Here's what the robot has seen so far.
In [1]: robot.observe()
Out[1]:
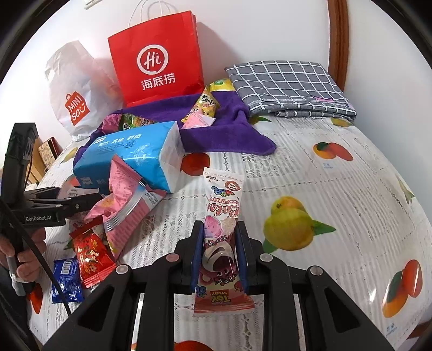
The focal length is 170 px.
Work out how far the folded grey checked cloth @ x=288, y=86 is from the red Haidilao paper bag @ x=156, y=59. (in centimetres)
34.9cm
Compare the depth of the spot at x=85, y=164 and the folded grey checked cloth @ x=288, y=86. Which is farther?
The folded grey checked cloth @ x=288, y=86
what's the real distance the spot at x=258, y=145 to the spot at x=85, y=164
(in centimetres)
24.6cm
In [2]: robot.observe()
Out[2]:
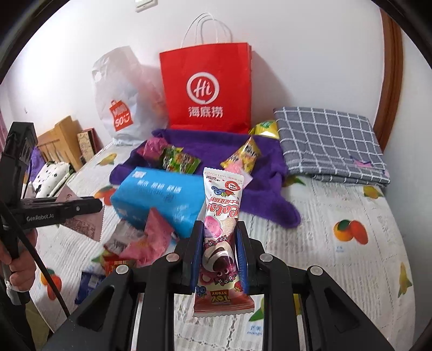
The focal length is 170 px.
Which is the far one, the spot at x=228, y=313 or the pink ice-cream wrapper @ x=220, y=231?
The pink ice-cream wrapper @ x=220, y=231
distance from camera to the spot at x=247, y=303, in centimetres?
8.5cm
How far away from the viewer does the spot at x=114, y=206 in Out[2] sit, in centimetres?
23.2cm
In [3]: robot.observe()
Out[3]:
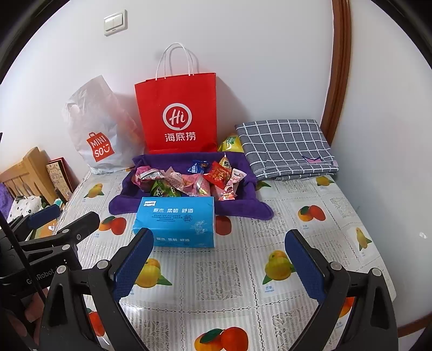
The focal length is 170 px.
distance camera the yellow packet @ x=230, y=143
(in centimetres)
53.0cm
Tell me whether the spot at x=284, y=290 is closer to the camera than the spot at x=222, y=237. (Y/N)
Y
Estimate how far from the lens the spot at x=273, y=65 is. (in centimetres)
43.6cm
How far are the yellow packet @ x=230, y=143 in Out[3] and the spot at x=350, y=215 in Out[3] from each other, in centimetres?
43.5cm
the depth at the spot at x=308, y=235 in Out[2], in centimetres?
22.1cm
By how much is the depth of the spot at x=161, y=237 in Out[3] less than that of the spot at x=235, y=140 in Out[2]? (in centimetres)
13.1cm
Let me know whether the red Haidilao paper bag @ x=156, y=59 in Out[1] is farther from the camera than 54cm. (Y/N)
N
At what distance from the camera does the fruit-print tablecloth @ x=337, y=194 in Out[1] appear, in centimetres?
17.0cm
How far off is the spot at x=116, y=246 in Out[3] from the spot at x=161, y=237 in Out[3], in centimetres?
12.3cm
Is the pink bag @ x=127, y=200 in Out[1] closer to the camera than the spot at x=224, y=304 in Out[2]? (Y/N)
N
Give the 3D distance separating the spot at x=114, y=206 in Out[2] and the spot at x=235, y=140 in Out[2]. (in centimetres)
31.8cm
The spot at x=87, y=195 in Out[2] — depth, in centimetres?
31.0cm
